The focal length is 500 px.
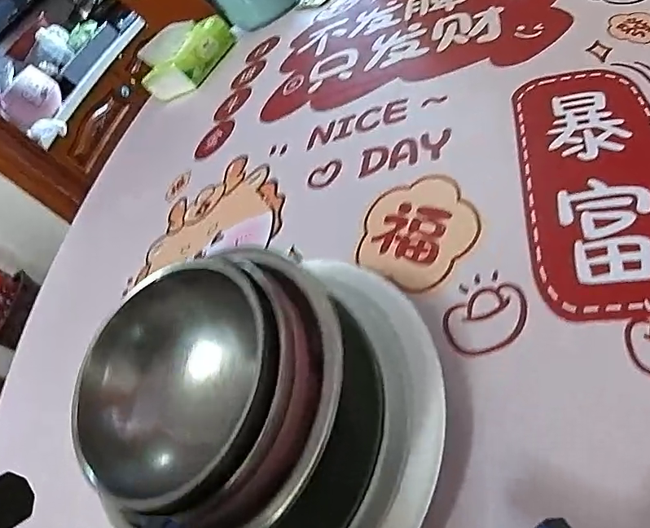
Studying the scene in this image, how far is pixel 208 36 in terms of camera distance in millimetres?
722

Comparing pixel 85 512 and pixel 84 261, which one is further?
pixel 84 261

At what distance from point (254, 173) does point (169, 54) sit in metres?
0.412

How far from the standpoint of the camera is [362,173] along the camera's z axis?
367 mm

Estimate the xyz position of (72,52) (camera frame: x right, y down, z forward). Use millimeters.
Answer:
(-943, -858, 1603)

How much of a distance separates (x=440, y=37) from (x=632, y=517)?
430 mm

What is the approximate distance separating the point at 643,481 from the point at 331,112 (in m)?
0.386

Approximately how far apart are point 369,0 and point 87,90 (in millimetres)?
1334

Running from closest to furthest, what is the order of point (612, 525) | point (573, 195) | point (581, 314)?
point (612, 525) < point (581, 314) < point (573, 195)

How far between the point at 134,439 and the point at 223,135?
1.371 ft

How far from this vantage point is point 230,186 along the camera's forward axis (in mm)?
464

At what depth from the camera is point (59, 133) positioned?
139.9 centimetres

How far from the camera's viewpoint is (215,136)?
558mm

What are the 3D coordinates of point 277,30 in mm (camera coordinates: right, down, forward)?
(-74, -358, 694)

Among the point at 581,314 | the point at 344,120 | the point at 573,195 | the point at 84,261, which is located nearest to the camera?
the point at 581,314

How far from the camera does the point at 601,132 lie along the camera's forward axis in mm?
274

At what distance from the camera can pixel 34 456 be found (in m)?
0.419

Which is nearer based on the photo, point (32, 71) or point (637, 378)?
point (637, 378)

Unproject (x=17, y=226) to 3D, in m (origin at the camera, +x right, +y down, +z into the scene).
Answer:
(-1.066, -0.192, 1.509)

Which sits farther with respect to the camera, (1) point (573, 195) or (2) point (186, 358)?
(1) point (573, 195)

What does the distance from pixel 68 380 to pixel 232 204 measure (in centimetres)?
24.1

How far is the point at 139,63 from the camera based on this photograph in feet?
5.850

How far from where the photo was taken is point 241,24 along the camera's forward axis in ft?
2.470
